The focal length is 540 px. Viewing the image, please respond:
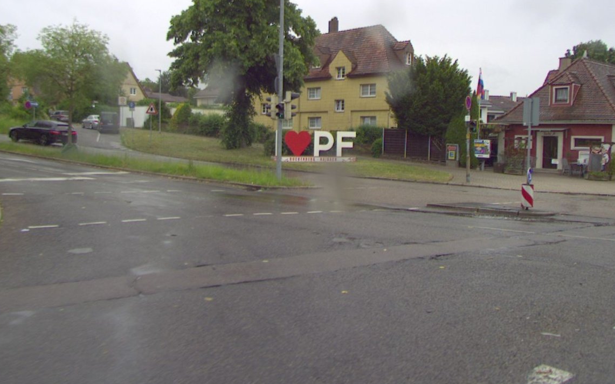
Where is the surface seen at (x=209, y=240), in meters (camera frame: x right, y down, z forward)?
(-1.55, 0.74, 8.43)

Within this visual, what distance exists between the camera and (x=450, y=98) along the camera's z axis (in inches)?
1319

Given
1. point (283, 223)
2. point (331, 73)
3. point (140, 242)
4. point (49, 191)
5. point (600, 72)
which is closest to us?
point (140, 242)

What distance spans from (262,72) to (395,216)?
25.1m

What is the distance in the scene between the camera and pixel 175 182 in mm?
17411

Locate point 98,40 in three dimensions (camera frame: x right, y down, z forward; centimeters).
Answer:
(-993, -693, 2427)

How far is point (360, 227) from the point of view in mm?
10674

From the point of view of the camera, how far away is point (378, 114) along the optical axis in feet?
148

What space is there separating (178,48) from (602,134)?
2703 cm

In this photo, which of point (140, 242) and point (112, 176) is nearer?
point (140, 242)

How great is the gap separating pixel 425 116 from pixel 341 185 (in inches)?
642

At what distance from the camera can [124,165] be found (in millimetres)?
21634

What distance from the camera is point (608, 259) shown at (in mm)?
8590

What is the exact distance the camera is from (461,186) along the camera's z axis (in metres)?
23.2

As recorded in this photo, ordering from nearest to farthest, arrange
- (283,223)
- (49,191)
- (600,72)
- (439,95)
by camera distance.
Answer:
(283,223), (49,191), (439,95), (600,72)

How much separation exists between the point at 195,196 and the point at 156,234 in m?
5.28

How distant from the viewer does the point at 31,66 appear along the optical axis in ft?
75.9

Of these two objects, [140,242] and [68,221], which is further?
[68,221]

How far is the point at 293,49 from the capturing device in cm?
3190

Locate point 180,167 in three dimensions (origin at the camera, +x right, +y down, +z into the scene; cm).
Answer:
(-501, -94, 2066)

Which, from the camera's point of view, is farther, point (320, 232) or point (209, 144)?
point (209, 144)

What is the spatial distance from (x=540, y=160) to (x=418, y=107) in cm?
897

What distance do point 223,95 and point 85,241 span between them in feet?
94.7
